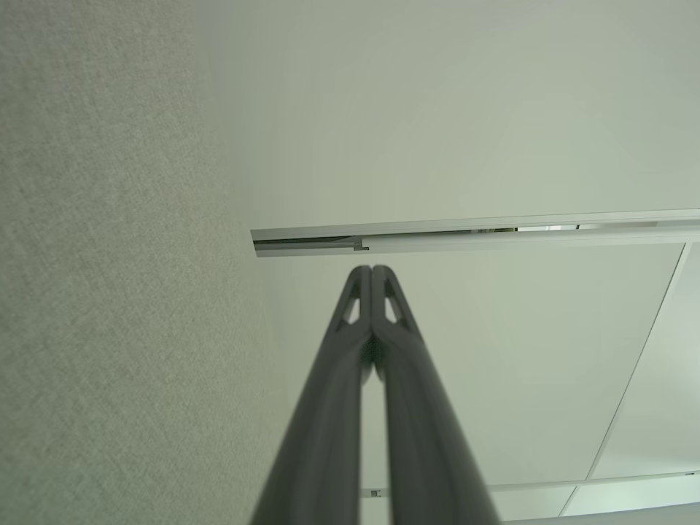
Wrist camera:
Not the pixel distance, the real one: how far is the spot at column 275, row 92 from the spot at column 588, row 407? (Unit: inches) About 46.8 in, straight-line.
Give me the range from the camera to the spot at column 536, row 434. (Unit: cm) Close to 103.5 cm.
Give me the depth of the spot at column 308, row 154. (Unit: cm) Close to 75.3 cm.
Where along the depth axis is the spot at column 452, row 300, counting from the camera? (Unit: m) The spot at column 452, row 300 sits about 0.887 m away.
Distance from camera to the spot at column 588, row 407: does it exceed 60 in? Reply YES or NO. NO
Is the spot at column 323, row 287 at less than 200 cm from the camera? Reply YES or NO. YES
